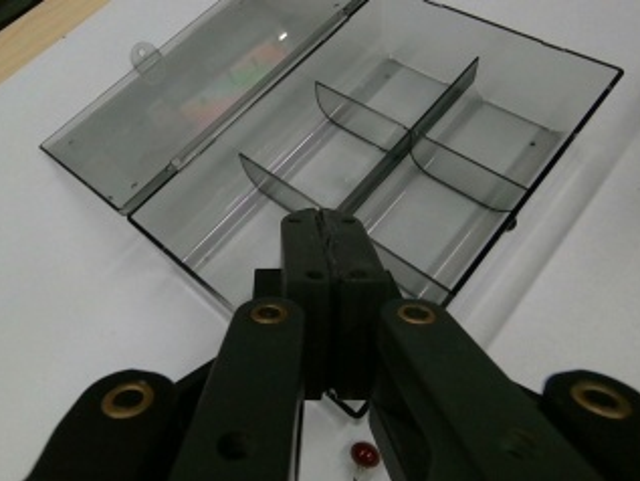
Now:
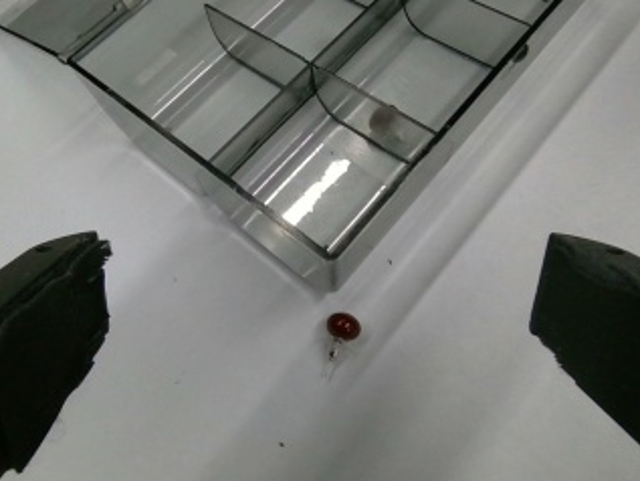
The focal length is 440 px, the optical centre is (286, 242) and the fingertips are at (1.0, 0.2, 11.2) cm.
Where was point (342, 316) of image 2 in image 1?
[364, 446]
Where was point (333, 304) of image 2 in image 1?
[355, 431]
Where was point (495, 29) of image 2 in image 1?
[489, 180]
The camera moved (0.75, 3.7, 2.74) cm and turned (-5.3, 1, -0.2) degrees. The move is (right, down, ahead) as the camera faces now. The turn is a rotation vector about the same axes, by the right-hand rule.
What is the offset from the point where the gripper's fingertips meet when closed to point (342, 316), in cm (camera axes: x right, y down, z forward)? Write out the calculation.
Same point in image 1: (364, 446)
Lens distortion: small
Corrected for the turn = (364, 446) rotated by (5.3, -1, 0.2) degrees = (353, 398)
Parallax in y = 398 − 316 = 82 px
Pixels from centre = 398 − 242 = 156 px
Depth = (focal length × move down − pixels from centre × move ahead) / parallax = (440 × 3.7 − 156 × 2.74) / 82 = (1628 − 427.44) / 82 = 1200.56 / 82 = 14.6 cm
Right of the camera = (x − centre x) × depth / focal length = (342 − 286) × 14.6 / 440 = 1.9 cm
Down from the camera = (y − centre y) × depth / focal length = (316 − 242) × 14.6 / 440 = 2.5 cm
From the fingertips = (right, down, depth) − fingertips = (1.9, 2.5, 14.6) − (1.0, 0.2, 11.2) = (0.9, 2.3, 3.4) cm
Would the fingertips close on that exact spot? no
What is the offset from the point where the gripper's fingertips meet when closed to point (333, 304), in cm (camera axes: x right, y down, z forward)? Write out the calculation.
Same point in image 1: (355, 431)
Lens distortion: small
Corrected for the turn = (355, 431) rotated by (5.3, -1, 0.2) degrees = (344, 384)
Parallax in y = 384 − 304 = 80 px
Pixels from centre = 384 − 242 = 142 px
Depth = (focal length × move down − pixels from centre × move ahead) / parallax = (440 × 3.7 − 142 × 2.74) / 80 = (1628 − 389.08) / 80 = 1238.92 / 80 = 15.5 cm
Right of the camera = (x − centre x) × depth / focal length = (333 − 286) × 15.5 / 440 = 1.7 cm
Down from the camera = (y − centre y) × depth / focal length = (304 − 242) × 15.5 / 440 = 2.2 cm
From the fingertips = (right, down, depth) − fingertips = (1.7, 2.2, 15.5) − (1.0, 0.2, 11.2) = (0.7, 2.0, 4.3) cm
Would the fingertips close on that exact spot? no
